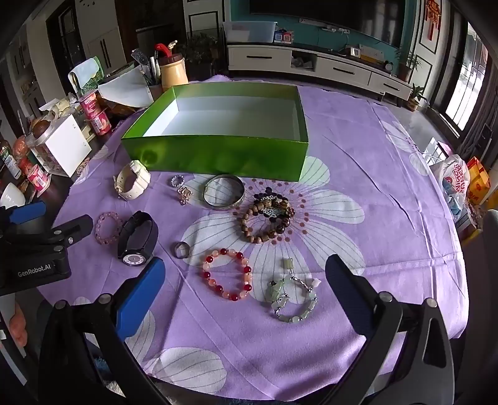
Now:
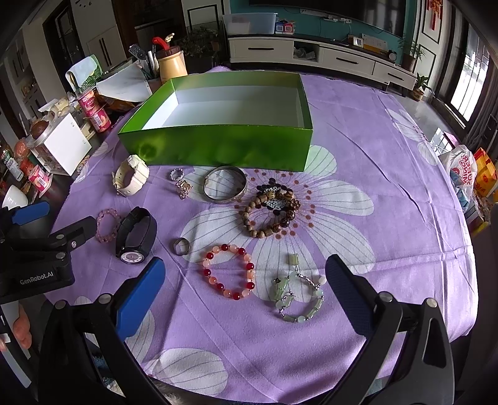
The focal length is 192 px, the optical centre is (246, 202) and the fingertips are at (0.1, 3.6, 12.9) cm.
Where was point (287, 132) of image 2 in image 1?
[284, 145]
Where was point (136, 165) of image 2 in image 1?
[138, 170]
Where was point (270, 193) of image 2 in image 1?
[266, 202]
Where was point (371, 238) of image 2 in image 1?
[361, 245]
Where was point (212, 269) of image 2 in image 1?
[211, 272]
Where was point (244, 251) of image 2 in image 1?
[242, 256]
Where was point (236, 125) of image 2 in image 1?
[235, 136]
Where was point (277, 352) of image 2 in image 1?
[273, 351]
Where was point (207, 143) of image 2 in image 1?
[207, 152]
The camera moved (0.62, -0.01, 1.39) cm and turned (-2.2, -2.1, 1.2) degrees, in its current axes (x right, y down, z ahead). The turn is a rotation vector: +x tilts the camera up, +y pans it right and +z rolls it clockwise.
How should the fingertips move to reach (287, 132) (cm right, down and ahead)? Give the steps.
Match in image 1: (284, 145)
Lens distortion: small
Without the rotation = (284, 145) rotated by (2.2, 2.1, -1.2) degrees = (291, 136)
Disparity in x = 291 − 287 = 4 px, too small to triangulate
Depth ≈ 20.4 cm
Right of the camera ≈ 4.7 cm
Down from the camera ≈ -7.9 cm
From the fingertips = (right, down, depth) − fingertips = (4.7, -7.9, 20.4) − (0.1, 3.6, 12.9) = (4.6, -11.5, 7.5) cm
Between the fingers? no
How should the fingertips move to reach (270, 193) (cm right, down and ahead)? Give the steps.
Match in image 1: (266, 202)
Lens distortion: small
Without the rotation = (266, 202) rotated by (2.2, 2.1, -1.2) degrees = (273, 194)
Disparity in x = 273 − 270 = 3 px, too small to triangulate
Depth ≈ 23.1 cm
Right of the camera = (x − centre x) × depth / focal length = (270 − 246) × 23.1 / 192 = 2.9 cm
Down from the camera = (y − centre y) × depth / focal length = (193 − 202) × 23.1 / 192 = -1.1 cm
From the fingertips = (right, down, depth) − fingertips = (2.9, -1.1, 23.1) − (0.1, 3.6, 12.9) = (2.8, -4.7, 10.2) cm
Between the fingers? no
